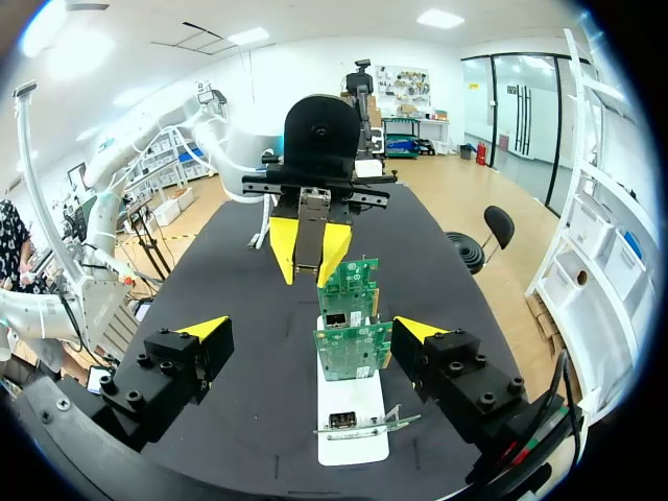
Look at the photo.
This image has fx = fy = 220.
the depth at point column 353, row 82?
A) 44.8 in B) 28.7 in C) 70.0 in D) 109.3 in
C)
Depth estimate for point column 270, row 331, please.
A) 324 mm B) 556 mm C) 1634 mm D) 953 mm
A)
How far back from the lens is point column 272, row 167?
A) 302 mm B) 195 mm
B)
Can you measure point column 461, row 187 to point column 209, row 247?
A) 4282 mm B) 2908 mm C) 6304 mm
B)
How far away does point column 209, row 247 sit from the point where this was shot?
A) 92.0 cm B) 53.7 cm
B)
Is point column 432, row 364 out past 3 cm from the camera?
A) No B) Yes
B)
